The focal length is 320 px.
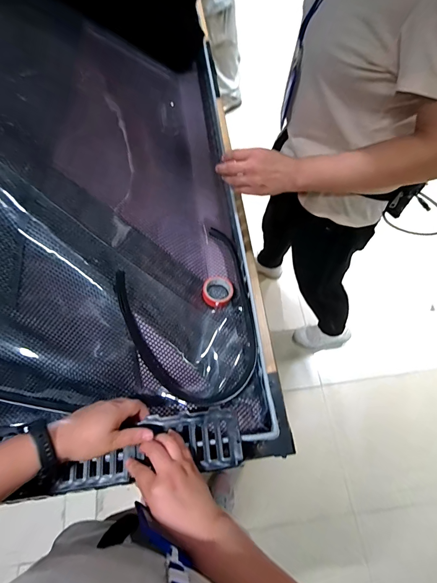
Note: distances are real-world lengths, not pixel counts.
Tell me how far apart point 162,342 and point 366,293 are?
1557 millimetres

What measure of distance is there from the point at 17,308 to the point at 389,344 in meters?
1.68

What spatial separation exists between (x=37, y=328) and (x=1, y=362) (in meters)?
0.08

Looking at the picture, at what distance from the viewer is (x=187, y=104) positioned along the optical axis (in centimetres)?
83.1

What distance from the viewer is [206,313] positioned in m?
0.57

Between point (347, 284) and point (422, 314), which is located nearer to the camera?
point (422, 314)

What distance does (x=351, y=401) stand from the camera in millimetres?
1385

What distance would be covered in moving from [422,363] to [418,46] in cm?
146.6

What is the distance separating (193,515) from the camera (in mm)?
347

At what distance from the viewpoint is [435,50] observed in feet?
1.24

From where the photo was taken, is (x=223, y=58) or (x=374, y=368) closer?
(x=374, y=368)

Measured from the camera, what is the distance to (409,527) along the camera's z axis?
1.16 meters

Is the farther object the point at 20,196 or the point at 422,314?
the point at 422,314

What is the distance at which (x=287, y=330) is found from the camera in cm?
151.7

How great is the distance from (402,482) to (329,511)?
29.9cm

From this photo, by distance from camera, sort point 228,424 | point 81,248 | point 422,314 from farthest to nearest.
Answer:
point 422,314
point 81,248
point 228,424

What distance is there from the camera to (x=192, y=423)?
1.450 feet

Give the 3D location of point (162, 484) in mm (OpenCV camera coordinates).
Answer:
(-63, 218, 358)

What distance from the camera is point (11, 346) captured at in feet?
1.61

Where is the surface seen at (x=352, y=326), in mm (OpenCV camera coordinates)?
(746, 196, 1773)

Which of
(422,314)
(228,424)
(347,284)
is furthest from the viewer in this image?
(347,284)

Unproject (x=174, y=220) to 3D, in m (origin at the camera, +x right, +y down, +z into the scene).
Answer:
(-0.087, -0.141, 0.631)

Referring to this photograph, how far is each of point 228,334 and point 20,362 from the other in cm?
33.8
